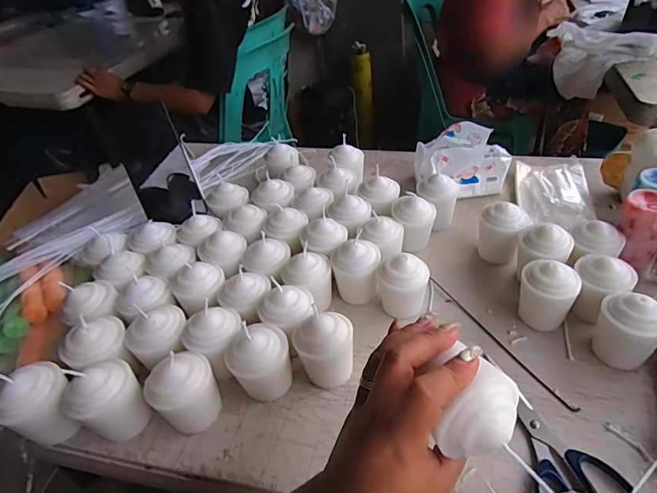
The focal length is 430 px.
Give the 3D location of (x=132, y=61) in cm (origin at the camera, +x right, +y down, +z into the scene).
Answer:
(-63.4, -60.4, 145.8)

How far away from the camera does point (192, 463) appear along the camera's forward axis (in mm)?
398

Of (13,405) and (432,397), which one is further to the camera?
(13,405)

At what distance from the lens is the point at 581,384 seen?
0.397 metres

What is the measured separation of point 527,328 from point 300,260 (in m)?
0.260

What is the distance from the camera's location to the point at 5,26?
1.769 meters

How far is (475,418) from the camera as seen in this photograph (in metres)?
0.227

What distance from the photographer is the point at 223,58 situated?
118.2 cm

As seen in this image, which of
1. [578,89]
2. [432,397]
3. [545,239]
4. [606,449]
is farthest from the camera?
[578,89]

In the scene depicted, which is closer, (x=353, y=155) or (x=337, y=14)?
(x=353, y=155)

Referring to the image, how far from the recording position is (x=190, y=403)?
1.267 ft

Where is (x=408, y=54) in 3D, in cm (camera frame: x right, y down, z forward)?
(38.7, -92.5, 205.1)

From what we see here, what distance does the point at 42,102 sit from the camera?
118.0 centimetres

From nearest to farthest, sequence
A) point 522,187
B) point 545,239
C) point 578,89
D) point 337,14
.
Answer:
point 545,239
point 522,187
point 578,89
point 337,14

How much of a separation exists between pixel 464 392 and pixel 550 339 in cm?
26.9

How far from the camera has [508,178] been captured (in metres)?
0.657

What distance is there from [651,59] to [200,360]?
1.175 metres

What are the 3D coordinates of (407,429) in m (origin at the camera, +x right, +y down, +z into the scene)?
(0.042, 0.095, 0.222)

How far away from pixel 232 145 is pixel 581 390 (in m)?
0.682

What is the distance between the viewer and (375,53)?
204.6cm

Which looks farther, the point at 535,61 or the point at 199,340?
the point at 535,61

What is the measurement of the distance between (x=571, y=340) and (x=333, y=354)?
25.6cm

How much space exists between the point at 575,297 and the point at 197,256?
0.428 meters
